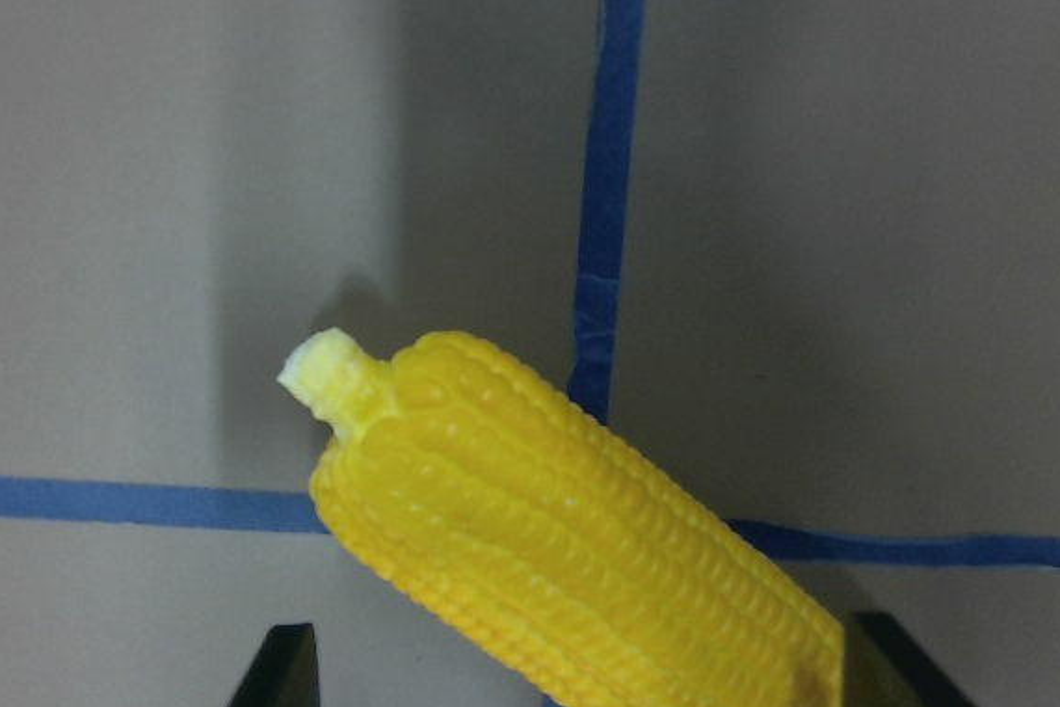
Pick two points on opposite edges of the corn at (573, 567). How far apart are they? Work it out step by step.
Actual size ≈ 4.9 cm
Edge pixels: (501, 661), (652, 465)
Apparent size = sqrt((652 - 501)^2 + (661 - 465)^2) = 247 px
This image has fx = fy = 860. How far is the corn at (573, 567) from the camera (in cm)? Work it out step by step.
Distance = focal length * actual size / apparent size = 860 * 4.9 / 247 = 17.1 cm
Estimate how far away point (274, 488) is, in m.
0.208
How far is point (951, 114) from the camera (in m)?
0.199
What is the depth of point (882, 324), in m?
0.206
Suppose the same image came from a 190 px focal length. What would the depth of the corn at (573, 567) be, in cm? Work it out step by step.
Distance = focal length * actual size / apparent size = 190 * 4.9 / 247 = 3.8 cm
